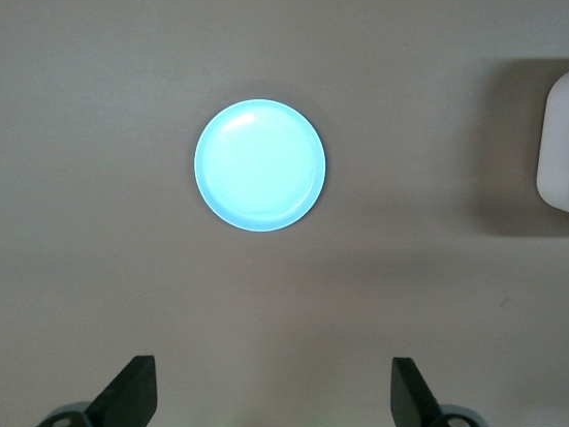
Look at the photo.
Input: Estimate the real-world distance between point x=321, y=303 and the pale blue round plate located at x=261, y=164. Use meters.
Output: approx 0.235 meters
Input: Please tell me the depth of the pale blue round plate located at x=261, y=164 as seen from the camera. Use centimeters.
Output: Roughly 58.6 centimeters.
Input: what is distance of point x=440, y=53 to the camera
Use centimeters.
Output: I'd estimate 55.7 centimeters.
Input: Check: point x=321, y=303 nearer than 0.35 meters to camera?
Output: Nope.
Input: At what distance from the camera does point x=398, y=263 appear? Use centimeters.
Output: Roughly 61.2 centimeters from the viewpoint.
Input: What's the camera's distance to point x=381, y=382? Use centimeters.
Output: 64.9 centimeters, roughly.
